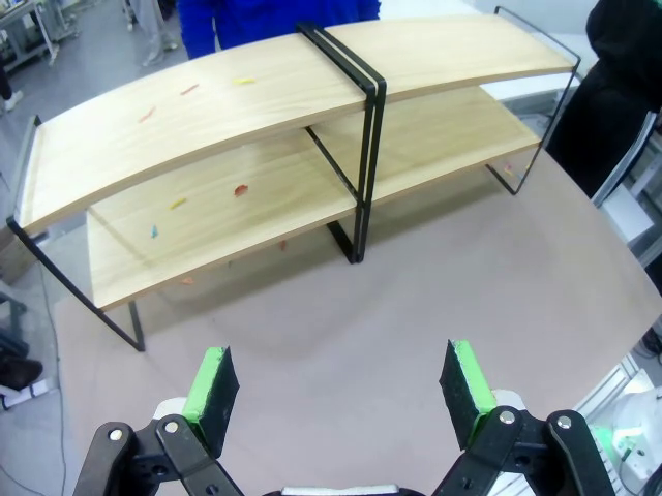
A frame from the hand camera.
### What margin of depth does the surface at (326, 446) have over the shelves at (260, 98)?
12.3 centimeters more distance.

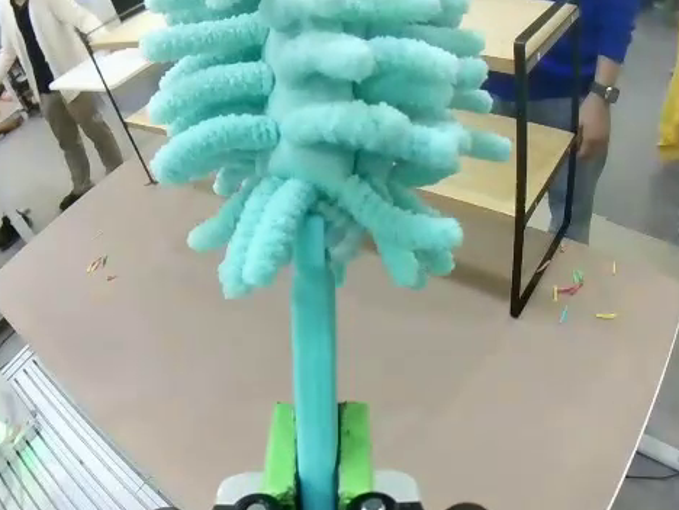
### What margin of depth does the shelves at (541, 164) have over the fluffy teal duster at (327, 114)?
51.0 centimeters more distance.

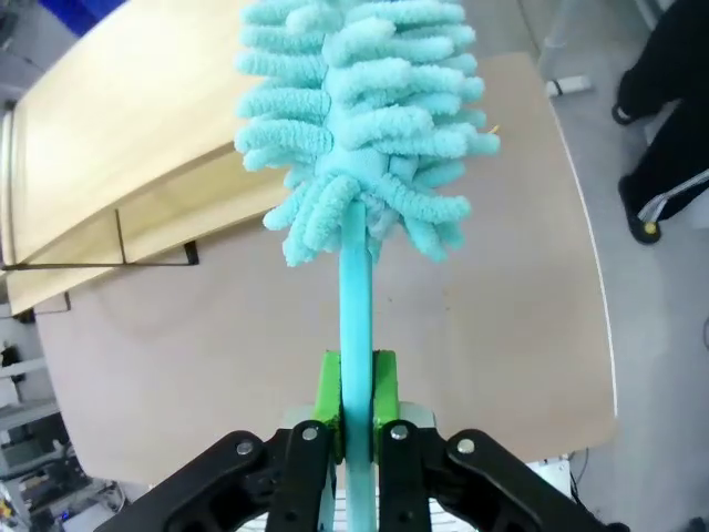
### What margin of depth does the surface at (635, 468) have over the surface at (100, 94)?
89.2 centimeters more distance.

